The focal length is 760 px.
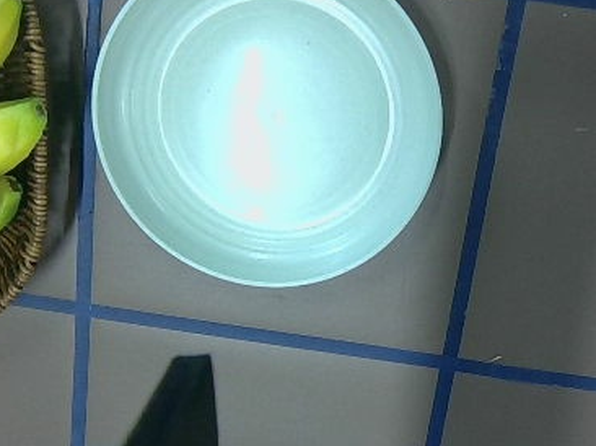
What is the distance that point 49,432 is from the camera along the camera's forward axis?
1.806ft

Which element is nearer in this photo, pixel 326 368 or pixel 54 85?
pixel 54 85

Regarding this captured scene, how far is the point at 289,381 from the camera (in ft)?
1.676

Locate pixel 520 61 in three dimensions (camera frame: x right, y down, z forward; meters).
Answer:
(0.127, -0.093, 0.421)

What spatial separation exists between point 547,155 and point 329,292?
0.160 m

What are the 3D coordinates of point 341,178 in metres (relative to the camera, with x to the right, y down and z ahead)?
(0.026, -0.027, 0.452)

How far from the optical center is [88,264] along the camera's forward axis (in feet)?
1.654

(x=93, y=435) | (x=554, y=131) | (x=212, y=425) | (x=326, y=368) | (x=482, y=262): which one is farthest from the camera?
(x=93, y=435)

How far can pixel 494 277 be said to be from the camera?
46.6cm

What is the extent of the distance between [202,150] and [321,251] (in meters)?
0.092

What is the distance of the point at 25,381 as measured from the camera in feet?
1.772

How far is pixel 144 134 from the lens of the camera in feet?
1.494

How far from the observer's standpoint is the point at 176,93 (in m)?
0.450

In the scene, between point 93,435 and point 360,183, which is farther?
point 93,435

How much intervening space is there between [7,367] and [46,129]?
191 mm

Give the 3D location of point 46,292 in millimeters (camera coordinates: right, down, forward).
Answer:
(-161, 44, 515)

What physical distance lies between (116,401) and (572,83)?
0.360 metres

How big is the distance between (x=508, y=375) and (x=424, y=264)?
0.094 meters

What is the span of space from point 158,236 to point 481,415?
0.778 ft

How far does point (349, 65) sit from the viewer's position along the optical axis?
1.413 ft

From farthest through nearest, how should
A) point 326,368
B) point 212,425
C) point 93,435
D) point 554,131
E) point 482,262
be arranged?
1. point 93,435
2. point 326,368
3. point 482,262
4. point 554,131
5. point 212,425

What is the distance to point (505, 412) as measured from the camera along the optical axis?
1.625 feet

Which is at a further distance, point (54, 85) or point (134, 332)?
point (134, 332)
